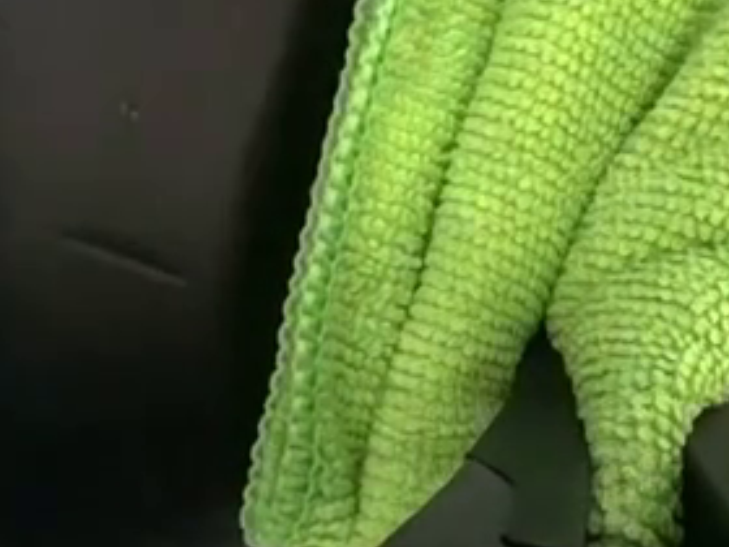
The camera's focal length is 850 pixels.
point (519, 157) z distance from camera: 9.6 cm
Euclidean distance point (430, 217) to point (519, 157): 1.3 cm
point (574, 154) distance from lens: 9.6 cm
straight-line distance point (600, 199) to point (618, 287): 1.1 cm
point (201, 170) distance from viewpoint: 9.5 cm
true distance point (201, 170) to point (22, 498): 3.8 cm
